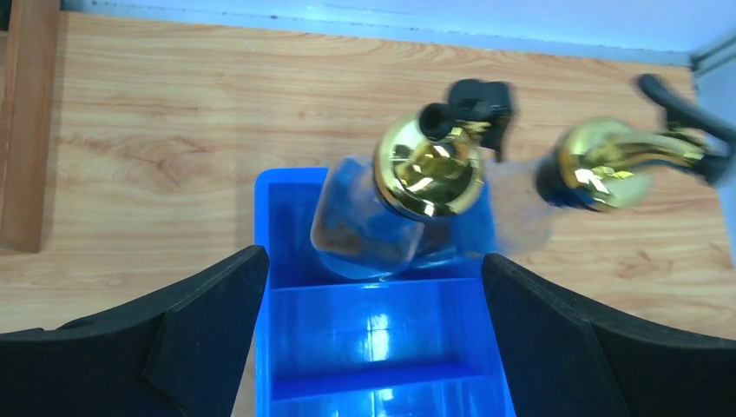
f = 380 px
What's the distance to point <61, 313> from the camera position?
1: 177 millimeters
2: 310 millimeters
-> 2
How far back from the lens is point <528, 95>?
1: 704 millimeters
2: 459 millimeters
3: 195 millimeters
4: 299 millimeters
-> 2
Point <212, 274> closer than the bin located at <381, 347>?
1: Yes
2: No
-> 1
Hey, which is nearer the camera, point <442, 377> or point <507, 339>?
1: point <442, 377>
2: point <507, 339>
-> 2
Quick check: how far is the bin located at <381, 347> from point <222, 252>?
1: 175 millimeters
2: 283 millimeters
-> 1
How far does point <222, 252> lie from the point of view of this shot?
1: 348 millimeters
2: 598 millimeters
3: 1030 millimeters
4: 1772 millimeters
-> 1
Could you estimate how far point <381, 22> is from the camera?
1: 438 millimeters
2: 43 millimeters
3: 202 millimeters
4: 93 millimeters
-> 1
